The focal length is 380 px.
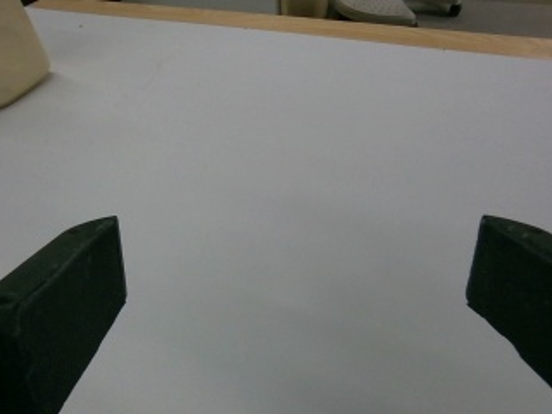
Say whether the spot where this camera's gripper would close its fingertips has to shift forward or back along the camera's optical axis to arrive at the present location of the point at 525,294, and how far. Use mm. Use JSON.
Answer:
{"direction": "back", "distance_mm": 35}

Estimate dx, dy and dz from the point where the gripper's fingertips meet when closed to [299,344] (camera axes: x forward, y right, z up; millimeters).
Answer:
(52, 6, -52)

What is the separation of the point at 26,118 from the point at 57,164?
3.24 inches

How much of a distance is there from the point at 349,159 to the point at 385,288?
97mm

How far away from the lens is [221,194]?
0.230m

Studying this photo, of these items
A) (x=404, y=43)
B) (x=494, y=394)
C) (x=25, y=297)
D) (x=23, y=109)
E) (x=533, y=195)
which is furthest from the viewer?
(x=404, y=43)

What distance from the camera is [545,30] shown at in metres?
1.638

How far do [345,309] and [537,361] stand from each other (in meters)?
0.102

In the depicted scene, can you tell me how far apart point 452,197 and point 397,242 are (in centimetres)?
5.0

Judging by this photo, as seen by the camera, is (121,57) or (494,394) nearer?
(494,394)

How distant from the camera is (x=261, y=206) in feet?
0.729

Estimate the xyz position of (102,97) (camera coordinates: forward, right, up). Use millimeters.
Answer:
(318, -151, 95)

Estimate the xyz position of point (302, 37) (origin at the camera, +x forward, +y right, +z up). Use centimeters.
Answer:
(38.3, 2.7, 17.4)

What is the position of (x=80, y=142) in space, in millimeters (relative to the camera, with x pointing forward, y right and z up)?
(274, -147, 49)

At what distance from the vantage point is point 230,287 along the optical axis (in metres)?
0.185

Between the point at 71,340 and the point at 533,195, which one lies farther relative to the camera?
the point at 533,195

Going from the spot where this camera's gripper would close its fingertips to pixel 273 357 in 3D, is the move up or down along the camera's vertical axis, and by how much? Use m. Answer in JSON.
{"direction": "down", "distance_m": 0.056}

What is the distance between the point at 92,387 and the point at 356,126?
0.735 feet

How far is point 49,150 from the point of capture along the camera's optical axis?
0.268 metres

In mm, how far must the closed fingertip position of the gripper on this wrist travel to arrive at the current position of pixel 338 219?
104

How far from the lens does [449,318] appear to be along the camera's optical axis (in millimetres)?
170

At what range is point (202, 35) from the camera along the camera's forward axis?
1.303 ft

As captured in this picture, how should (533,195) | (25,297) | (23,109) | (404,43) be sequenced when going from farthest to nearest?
(404,43)
(23,109)
(533,195)
(25,297)

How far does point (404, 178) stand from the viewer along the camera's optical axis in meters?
0.234

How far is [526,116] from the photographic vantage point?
27.2 centimetres

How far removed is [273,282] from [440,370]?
0.081 metres

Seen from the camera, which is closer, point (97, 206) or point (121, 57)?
point (97, 206)
